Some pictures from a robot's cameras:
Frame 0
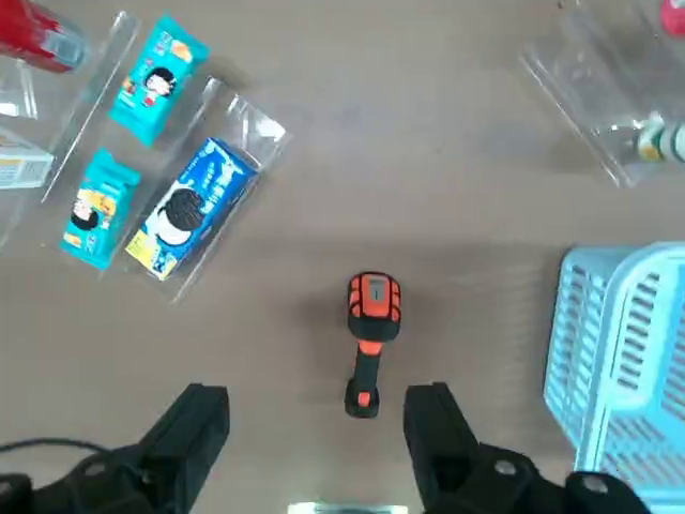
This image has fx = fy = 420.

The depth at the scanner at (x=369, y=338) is 52.4 centimeters.
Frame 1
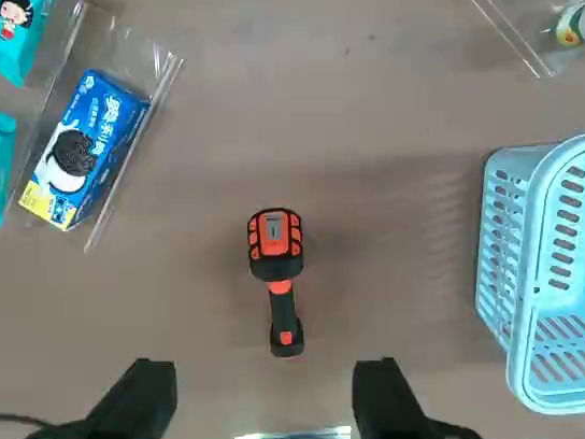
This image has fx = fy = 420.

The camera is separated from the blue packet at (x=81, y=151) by 46.3 centimeters.
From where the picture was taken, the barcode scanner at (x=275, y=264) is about 50.3 centimeters away.
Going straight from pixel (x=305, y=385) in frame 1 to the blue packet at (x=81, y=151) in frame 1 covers 47.8 centimeters.
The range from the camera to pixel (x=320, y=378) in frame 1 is 66.5 centimeters.
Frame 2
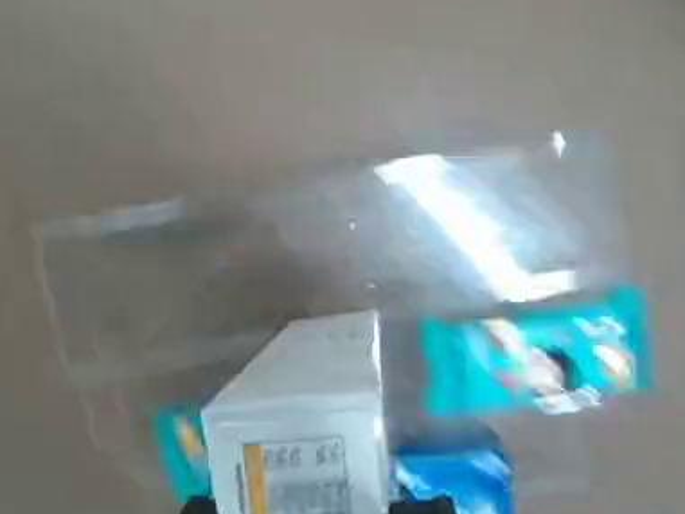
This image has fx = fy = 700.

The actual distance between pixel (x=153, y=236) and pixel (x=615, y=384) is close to 32.4 centimeters.
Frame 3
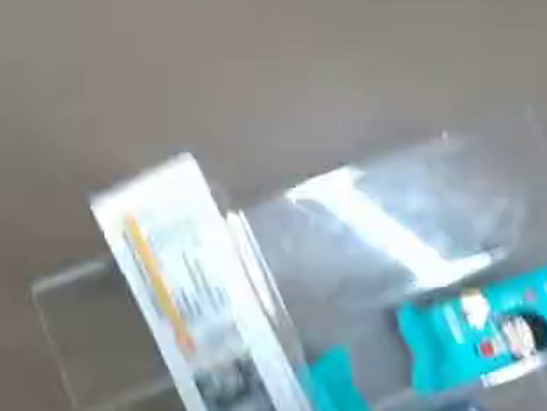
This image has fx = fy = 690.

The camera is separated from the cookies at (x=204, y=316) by 20.9 centimeters.
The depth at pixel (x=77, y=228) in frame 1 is 57.5 centimeters.
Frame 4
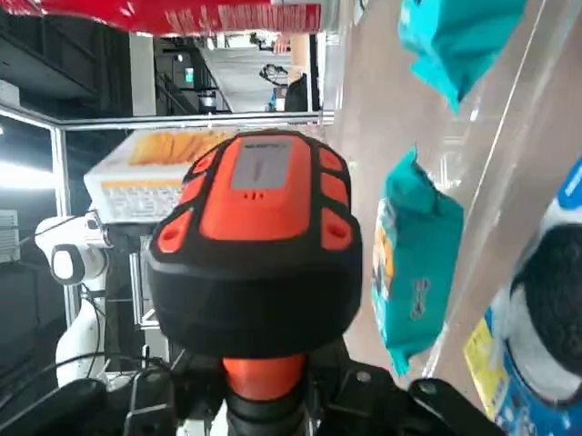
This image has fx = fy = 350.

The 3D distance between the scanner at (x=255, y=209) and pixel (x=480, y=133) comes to 15.2 centimeters.
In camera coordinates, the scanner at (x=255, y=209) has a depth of 8.9 centimeters.
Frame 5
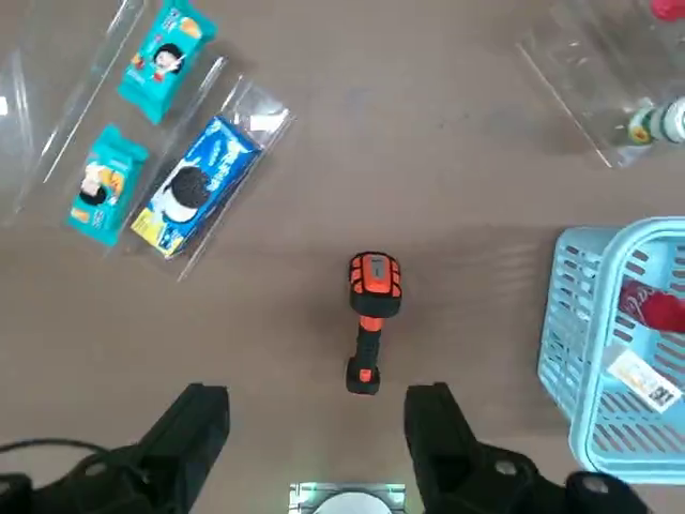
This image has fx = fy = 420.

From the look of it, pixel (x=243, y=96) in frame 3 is 52.1 centimeters from the camera.
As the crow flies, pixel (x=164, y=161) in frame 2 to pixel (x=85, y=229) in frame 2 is 7.6 centimeters.
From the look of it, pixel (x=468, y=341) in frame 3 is 39.0 centimeters from the camera.
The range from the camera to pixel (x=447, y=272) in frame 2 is 49.7 centimeters.
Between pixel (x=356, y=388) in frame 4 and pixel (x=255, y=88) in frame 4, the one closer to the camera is pixel (x=356, y=388) in frame 4.
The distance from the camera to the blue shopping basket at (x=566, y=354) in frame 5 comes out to 55.7 centimeters.
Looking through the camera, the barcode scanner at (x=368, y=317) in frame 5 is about 55.7 centimeters away.
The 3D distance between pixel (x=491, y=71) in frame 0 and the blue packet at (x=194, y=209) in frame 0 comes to 41.8 centimeters.
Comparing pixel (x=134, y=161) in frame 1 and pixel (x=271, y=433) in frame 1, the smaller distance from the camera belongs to pixel (x=134, y=161) in frame 1.
